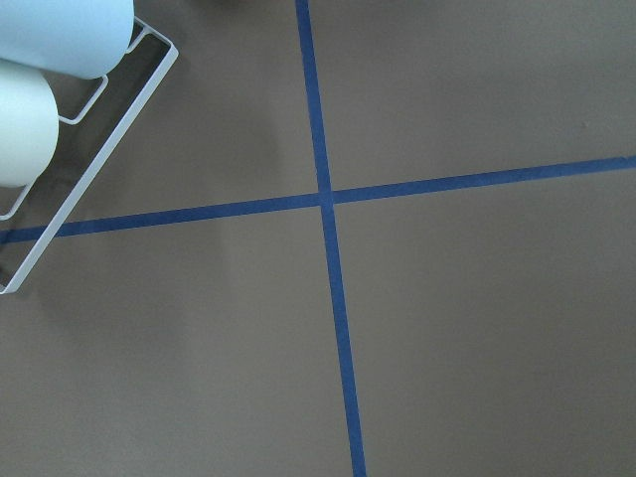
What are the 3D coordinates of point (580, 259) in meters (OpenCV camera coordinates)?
(0.202, 0.014, 0.355)

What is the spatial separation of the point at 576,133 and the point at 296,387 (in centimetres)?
29.1

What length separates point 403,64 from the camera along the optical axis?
357 mm

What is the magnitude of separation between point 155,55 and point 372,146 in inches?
7.04

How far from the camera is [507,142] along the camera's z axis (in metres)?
0.36

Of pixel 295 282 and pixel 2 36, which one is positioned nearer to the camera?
pixel 2 36

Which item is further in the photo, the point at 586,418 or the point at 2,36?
the point at 586,418

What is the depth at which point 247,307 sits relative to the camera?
1.157ft

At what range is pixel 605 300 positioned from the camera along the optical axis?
0.35 m

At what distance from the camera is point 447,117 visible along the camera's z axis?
35.6 centimetres

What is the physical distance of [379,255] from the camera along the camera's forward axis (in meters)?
0.35

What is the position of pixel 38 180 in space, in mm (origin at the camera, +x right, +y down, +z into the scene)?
(-213, -46, 351)

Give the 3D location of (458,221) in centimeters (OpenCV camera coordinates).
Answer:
(10.8, -1.5, 35.5)

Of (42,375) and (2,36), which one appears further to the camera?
(42,375)

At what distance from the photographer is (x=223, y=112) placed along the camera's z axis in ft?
1.16

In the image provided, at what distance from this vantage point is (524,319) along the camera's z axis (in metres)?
0.35

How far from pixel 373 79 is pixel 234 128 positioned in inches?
4.47

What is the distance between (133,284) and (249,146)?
0.14 metres

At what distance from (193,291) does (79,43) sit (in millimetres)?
182

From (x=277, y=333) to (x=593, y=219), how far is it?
0.848 ft

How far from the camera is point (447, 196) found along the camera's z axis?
0.35m
